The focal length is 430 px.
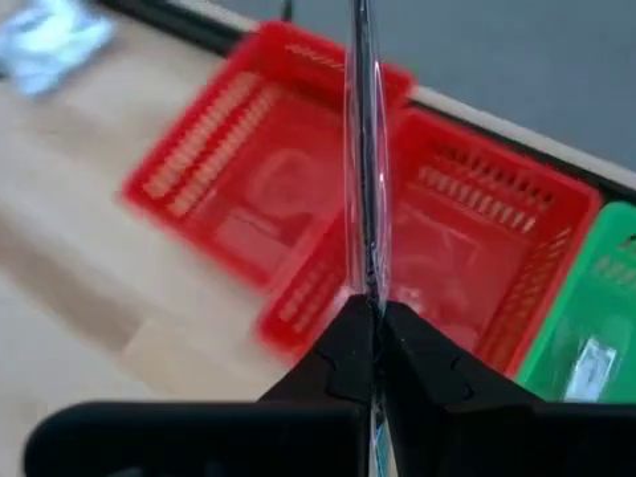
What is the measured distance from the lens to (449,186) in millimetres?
268

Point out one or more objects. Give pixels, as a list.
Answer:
- thin silvery flat sachet (365, 159)

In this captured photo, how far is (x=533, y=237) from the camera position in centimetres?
24.4

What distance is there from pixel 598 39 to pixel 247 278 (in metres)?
0.299

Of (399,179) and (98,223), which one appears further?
(98,223)

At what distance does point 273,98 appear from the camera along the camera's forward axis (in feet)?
1.042

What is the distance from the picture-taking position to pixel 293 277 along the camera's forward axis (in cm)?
21.3

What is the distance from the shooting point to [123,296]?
287 millimetres

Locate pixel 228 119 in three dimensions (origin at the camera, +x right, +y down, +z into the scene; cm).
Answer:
(-6.0, -8.0, 29.4)

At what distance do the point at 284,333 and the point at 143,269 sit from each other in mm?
131

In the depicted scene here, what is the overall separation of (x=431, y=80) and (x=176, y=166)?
18.7cm

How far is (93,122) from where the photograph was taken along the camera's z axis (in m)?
0.344

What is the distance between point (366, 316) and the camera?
9.2 centimetres

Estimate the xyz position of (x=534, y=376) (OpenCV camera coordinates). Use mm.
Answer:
(115, 74, 224)

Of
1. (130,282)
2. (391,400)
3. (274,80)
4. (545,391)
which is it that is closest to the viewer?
(391,400)

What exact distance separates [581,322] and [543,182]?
3.17 inches

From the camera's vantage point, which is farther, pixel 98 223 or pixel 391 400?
pixel 98 223

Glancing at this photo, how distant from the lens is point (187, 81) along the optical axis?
342 mm
